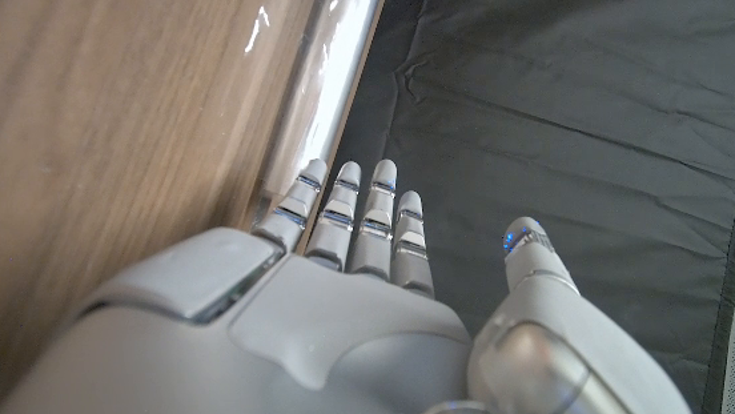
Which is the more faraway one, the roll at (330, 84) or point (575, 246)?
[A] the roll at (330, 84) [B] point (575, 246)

[B]

